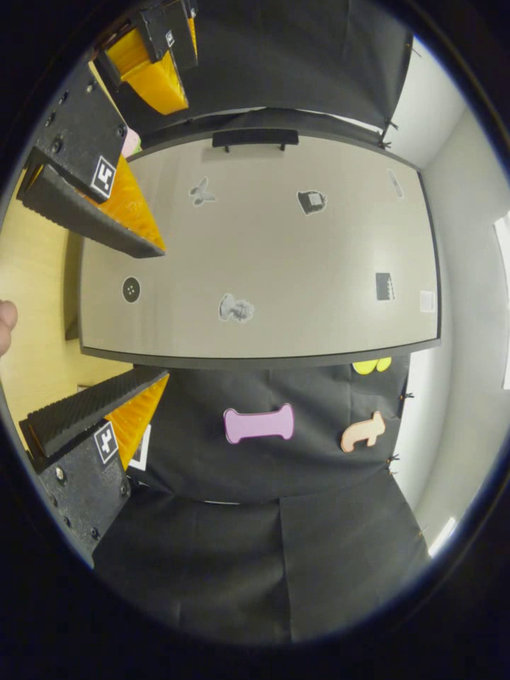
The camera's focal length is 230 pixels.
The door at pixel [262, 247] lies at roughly thirty centimetres from the camera.
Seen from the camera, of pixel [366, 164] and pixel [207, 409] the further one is pixel [207, 409].
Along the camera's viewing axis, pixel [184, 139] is twenty-eight centimetres out.
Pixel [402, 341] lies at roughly thirty-one centimetres from the camera.
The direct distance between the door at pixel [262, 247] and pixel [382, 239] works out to twenty-three centimetres.
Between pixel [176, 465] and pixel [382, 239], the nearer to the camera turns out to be pixel [382, 239].
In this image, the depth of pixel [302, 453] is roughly eighty-four centimetres.
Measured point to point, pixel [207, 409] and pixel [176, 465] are thirty-four centimetres apart.
